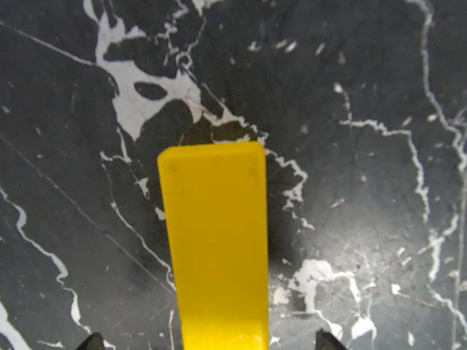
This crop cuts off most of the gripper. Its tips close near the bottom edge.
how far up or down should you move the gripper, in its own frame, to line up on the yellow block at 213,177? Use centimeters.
5.9 centimeters up
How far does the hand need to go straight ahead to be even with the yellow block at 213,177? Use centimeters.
0.5 centimeters
